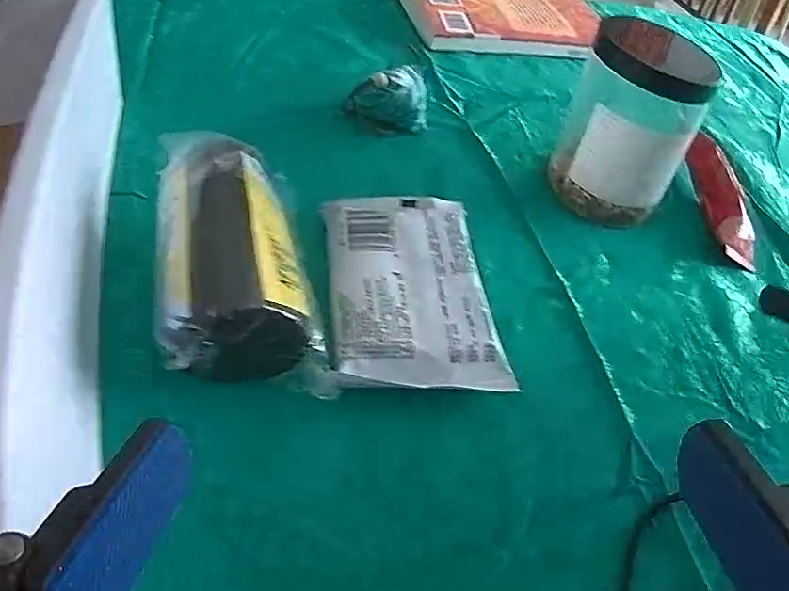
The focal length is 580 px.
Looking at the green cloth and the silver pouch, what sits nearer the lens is the green cloth.
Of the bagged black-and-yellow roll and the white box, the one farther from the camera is the bagged black-and-yellow roll.
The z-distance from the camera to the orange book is 53 cm.
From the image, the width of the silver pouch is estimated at 8 cm.
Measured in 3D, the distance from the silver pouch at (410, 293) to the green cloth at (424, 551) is 12 cm.
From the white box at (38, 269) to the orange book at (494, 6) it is 48 cm.
